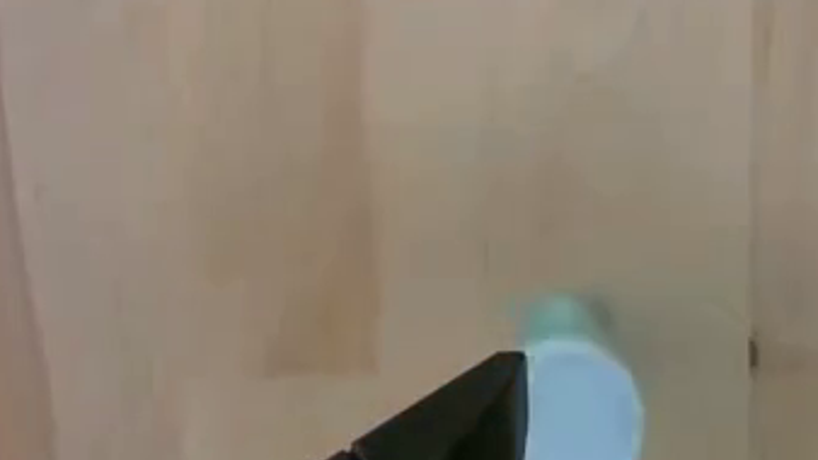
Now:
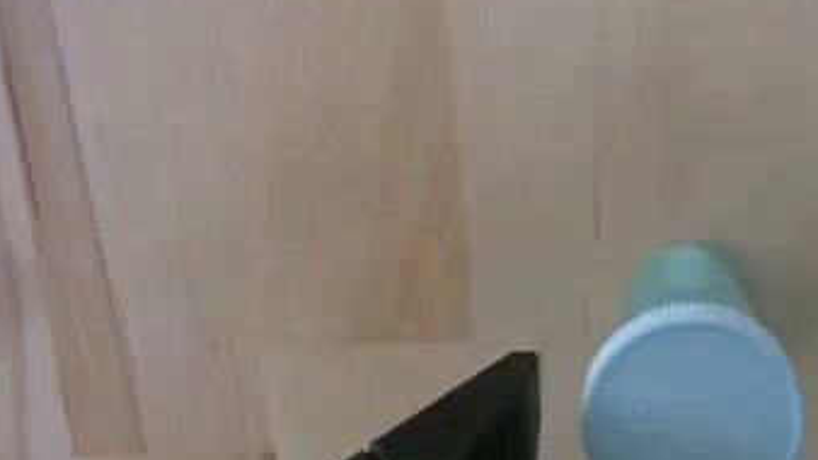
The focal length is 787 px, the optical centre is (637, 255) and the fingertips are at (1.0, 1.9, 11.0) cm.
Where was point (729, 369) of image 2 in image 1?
[597, 395]
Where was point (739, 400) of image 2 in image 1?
[598, 422]
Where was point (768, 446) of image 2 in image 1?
out of view
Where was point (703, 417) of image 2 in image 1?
[576, 429]
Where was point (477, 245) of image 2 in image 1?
[385, 291]
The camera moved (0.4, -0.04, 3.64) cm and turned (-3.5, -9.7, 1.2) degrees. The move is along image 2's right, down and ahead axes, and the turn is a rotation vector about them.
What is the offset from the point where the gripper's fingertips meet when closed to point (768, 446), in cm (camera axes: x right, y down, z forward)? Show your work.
Match in image 1: out of view, so can't triangulate
Depth ≈ 10.3 cm
Right of the camera = (x − centre x) × depth / focal length = (768 − 637) × 10.3 / 787 = 1.7 cm
Down from the camera = (y − centre y) × depth / focal length = (446 − 255) × 10.3 / 787 = 2.5 cm
From the fingertips = (right, down, depth) − fingertips = (1.7, 2.5, 10.3) − (1.0, 1.9, 11.0) = (0.7, 0.6, -0.7) cm
Is that point where the fingertips would close? yes
